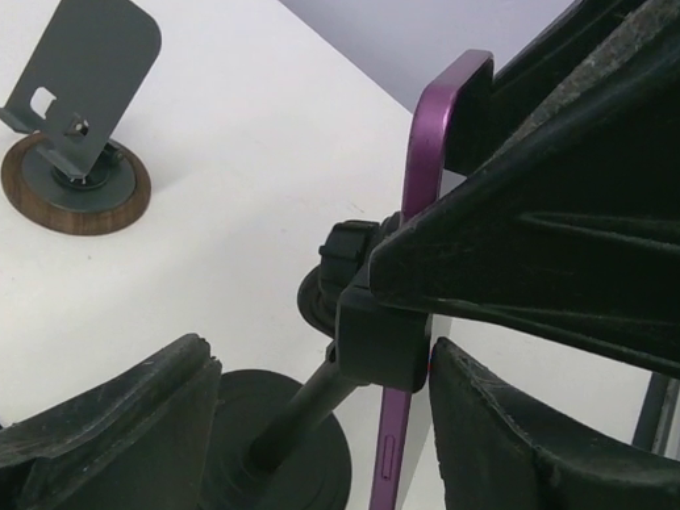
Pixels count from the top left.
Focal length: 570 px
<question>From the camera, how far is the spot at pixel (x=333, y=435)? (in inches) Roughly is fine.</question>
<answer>13 inches</answer>
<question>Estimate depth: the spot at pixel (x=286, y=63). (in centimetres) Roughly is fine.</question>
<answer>59 centimetres</answer>
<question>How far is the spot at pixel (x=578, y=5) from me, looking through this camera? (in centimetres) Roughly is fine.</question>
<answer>16 centimetres</answer>
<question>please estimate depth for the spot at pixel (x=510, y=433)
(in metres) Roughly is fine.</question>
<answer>0.08 metres</answer>
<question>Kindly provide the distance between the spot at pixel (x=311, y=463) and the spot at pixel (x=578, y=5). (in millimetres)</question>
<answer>261 millimetres</answer>
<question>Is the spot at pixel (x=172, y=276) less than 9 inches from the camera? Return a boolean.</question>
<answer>false</answer>
